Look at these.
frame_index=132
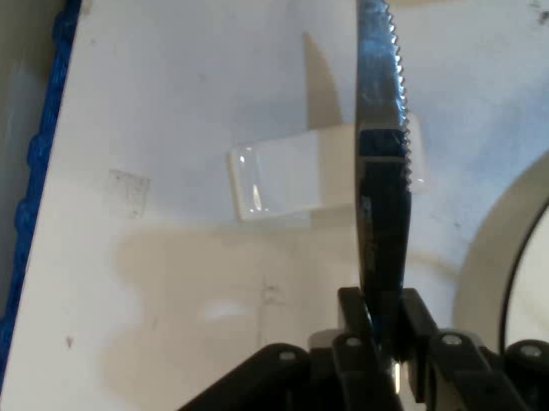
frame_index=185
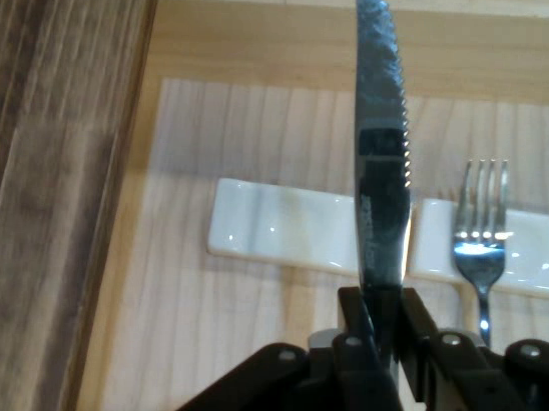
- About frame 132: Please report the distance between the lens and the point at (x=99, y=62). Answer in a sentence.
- Along the camera's viewing axis, the point at (x=99, y=62) is 26.6 centimetres out.
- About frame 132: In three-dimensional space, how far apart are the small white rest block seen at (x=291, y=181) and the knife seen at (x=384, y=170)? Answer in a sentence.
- The knife seen at (x=384, y=170) lies at a distance from the small white rest block seen at (x=291, y=181) of about 8.3 centimetres.
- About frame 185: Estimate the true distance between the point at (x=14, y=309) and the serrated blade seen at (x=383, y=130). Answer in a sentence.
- The estimated distance from the serrated blade seen at (x=383, y=130) to the point at (x=14, y=309) is 18.2 centimetres.
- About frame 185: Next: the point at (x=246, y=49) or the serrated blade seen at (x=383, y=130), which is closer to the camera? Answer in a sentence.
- Checking the point at (x=246, y=49) against the serrated blade seen at (x=383, y=130), the one with less depth is the serrated blade seen at (x=383, y=130).
